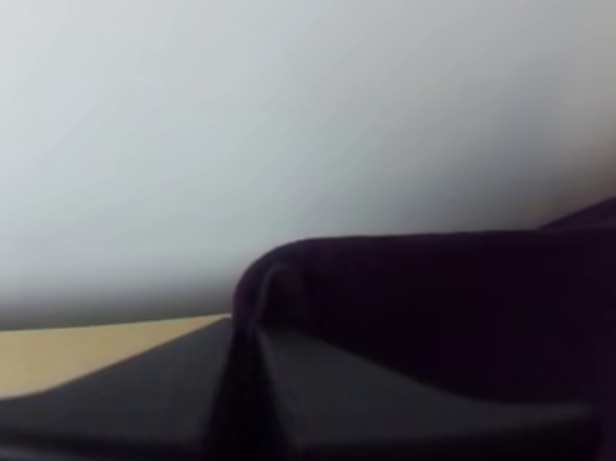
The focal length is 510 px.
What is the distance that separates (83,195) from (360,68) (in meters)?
0.269

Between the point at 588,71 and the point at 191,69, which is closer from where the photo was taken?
the point at 191,69

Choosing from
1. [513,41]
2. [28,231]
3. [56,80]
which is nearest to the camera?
[56,80]

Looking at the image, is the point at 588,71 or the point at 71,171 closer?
the point at 71,171

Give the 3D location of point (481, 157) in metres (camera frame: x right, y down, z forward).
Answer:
(0.199, -0.080, 0.552)

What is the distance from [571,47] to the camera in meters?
0.520

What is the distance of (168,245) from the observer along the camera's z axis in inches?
18.16

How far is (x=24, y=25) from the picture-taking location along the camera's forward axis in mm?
309

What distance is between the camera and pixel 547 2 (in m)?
0.472

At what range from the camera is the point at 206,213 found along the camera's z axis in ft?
1.502

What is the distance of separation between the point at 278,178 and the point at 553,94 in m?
0.355

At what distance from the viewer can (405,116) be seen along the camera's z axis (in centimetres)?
48.1

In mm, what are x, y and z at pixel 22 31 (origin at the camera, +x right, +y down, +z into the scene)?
(-208, -147, 311)

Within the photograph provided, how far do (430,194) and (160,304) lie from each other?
0.311m

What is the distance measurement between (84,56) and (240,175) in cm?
17.3

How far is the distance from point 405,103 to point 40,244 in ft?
1.202

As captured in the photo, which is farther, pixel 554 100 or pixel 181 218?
pixel 554 100

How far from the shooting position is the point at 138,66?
0.362 meters

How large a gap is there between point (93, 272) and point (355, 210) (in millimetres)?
268

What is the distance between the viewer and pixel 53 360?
305 mm

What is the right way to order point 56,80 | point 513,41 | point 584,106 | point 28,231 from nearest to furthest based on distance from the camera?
1. point 56,80
2. point 28,231
3. point 513,41
4. point 584,106

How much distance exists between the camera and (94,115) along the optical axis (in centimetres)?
36.9

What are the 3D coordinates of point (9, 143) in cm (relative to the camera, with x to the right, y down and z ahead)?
(-23.8, -6.9, 35.2)
